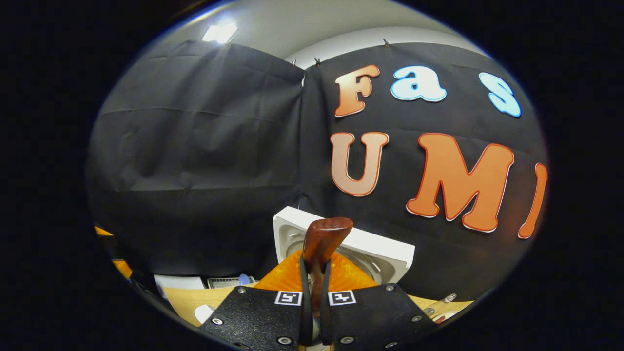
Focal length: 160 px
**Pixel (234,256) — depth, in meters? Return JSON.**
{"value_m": 0.927}

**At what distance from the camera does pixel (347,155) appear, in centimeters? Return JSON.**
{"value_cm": 69.5}

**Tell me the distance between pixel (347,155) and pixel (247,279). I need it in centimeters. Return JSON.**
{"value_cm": 134.0}

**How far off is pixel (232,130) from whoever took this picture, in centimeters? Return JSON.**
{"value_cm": 73.3}

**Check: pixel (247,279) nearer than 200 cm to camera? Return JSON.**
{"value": true}

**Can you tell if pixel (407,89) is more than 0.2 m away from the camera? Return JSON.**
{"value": true}

